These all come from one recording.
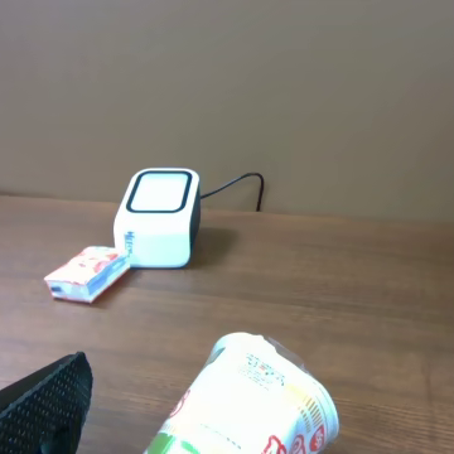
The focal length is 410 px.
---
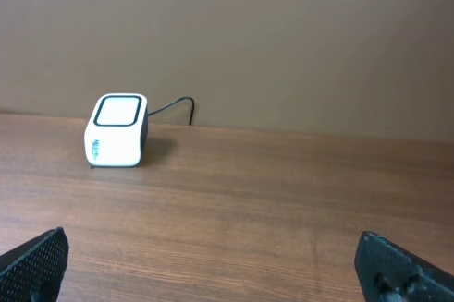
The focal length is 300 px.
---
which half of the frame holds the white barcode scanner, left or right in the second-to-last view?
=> Left.
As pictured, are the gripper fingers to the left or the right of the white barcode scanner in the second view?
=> Right.
